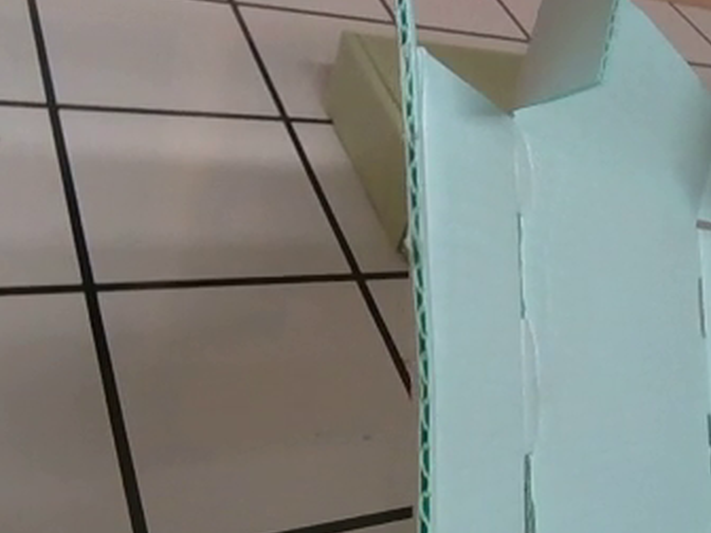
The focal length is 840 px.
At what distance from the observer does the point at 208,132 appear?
36.3 cm

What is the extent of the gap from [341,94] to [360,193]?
0.051 meters

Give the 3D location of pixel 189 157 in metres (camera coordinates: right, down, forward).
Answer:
(-0.067, -0.044, 0.347)

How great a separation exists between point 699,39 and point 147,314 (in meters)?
0.537

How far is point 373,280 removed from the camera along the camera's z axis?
0.328 m

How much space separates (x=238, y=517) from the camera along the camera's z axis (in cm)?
23.8

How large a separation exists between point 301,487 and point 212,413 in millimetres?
36

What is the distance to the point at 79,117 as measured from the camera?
345 millimetres

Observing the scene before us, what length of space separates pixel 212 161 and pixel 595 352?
0.212 metres

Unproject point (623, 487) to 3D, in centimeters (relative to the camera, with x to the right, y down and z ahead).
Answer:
(6.1, 5.1, 18.6)

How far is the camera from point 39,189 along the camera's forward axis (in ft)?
1.013

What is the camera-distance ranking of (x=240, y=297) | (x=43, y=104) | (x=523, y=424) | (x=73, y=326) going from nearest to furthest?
(x=523, y=424), (x=73, y=326), (x=240, y=297), (x=43, y=104)

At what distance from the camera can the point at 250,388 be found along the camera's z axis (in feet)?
0.895

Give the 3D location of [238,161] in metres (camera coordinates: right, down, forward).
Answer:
(-0.048, -0.043, 0.355)

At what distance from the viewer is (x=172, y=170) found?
33.9 cm

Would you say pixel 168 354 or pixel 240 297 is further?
pixel 240 297

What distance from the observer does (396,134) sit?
34.0 centimetres

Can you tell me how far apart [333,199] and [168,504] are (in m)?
0.160

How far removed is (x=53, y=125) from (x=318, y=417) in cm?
16.1

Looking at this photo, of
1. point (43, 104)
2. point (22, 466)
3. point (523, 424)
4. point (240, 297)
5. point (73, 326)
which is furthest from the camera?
point (43, 104)

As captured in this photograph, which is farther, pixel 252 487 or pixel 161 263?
pixel 161 263

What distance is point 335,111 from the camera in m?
0.392

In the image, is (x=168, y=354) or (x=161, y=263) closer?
(x=168, y=354)
